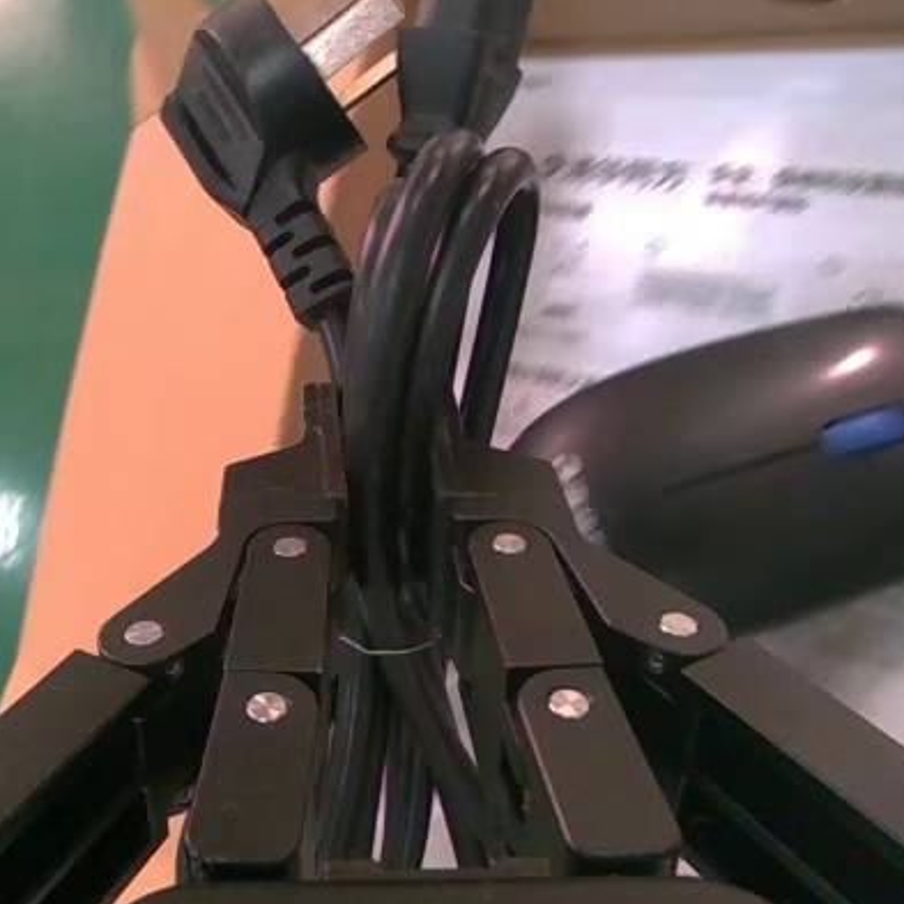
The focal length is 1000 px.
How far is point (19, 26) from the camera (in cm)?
150.5
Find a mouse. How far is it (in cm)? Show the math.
Pixel: (776, 465)
Opposite edges: (718, 341), (816, 609)
Apparent span = √((816 - 718)² + (609 - 341)²) = 285 px
Physical span ≈ 5.9 cm
Distance = focal length · physical span / apparent span = 1000 · 5.9 / 285 = 20.7 cm
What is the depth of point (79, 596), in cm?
40.1
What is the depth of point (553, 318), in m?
0.27
